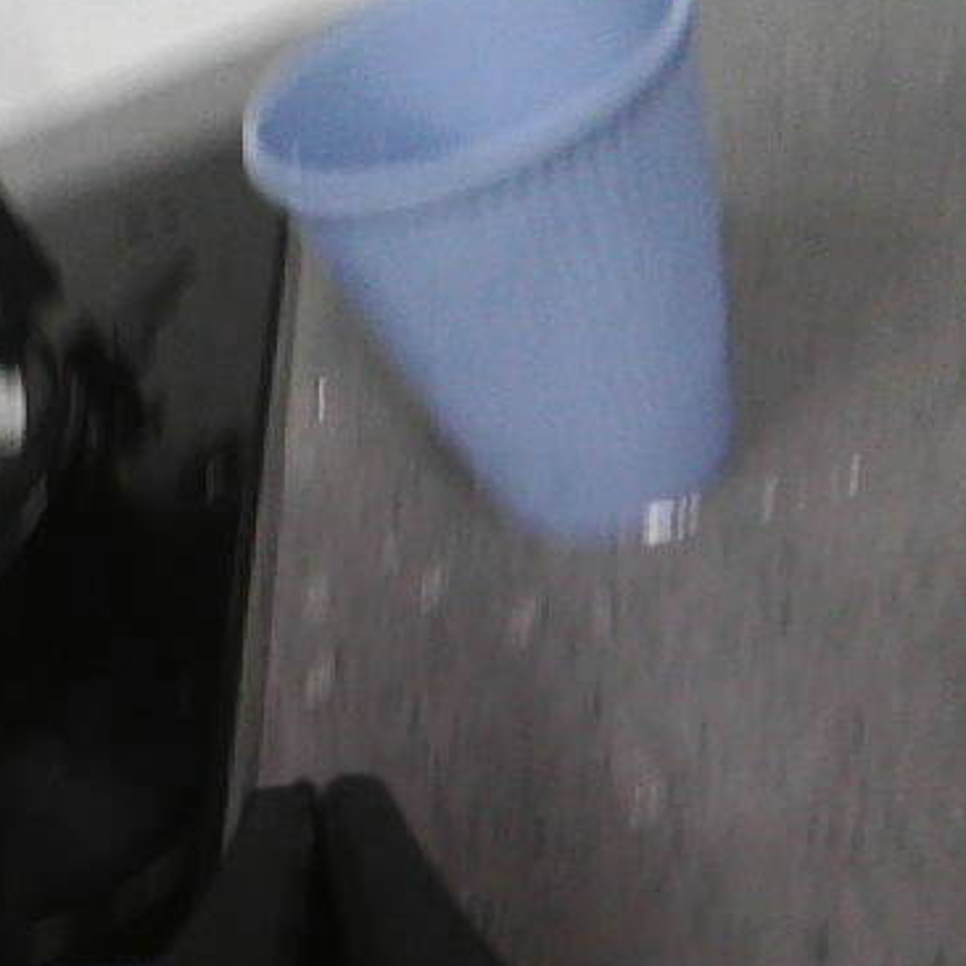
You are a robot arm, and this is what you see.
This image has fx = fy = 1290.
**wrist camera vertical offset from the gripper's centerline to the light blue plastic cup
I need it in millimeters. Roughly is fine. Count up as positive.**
41

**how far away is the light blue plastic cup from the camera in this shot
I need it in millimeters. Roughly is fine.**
207

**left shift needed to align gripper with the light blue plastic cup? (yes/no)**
No.

